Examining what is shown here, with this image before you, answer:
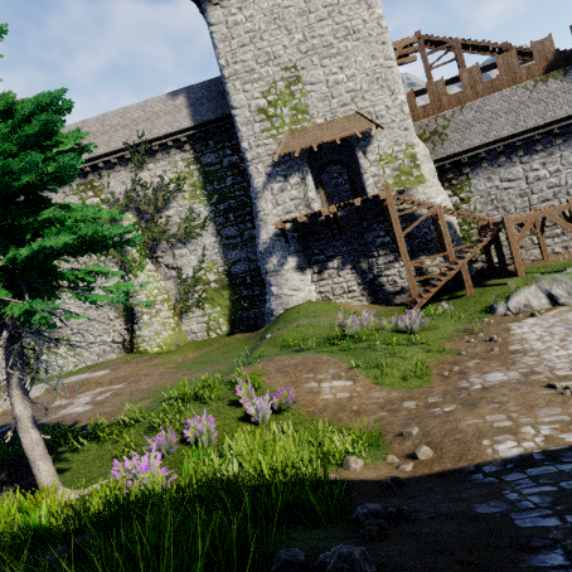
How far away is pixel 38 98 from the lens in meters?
8.24

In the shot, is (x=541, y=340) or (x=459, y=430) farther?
(x=541, y=340)

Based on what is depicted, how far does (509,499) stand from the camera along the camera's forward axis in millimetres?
3904

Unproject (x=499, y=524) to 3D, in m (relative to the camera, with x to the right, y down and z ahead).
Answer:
(1.79, 1.98, 3.29)

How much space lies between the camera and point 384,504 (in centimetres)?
455

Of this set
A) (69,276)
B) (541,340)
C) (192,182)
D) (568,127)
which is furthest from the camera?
(192,182)

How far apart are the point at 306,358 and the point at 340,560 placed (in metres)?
10.2

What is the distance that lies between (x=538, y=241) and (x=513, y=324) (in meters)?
10.9

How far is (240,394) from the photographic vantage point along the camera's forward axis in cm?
1022

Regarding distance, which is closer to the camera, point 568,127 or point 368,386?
point 368,386

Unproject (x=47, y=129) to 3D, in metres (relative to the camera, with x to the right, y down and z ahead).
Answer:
(-4.26, -2.85, 7.60)

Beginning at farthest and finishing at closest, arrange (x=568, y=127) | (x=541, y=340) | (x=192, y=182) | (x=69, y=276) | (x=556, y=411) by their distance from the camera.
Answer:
(x=192, y=182)
(x=568, y=127)
(x=541, y=340)
(x=69, y=276)
(x=556, y=411)

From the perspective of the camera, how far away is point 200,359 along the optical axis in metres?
23.9

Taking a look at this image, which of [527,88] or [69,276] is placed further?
[527,88]

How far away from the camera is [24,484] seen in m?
9.68

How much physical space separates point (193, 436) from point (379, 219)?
1673cm

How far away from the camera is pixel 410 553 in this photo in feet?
9.54

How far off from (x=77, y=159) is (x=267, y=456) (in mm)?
6228

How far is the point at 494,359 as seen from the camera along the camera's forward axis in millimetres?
10481

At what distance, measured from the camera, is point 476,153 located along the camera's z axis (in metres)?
22.6

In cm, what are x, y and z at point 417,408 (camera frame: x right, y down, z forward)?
(282, 258, 842)

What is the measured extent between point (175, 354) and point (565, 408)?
22.3m

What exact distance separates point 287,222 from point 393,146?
7.36 m
